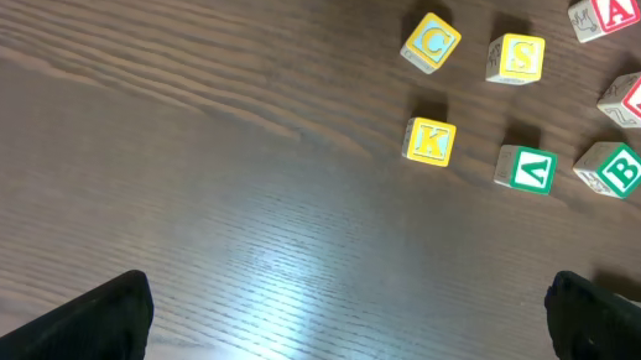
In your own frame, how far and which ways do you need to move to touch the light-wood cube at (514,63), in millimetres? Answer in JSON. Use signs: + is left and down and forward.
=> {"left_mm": -119, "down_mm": -4, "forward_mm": 211}
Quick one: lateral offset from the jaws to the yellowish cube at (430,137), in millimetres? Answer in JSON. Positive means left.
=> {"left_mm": -60}
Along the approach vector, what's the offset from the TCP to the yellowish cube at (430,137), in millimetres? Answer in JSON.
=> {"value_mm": 190}
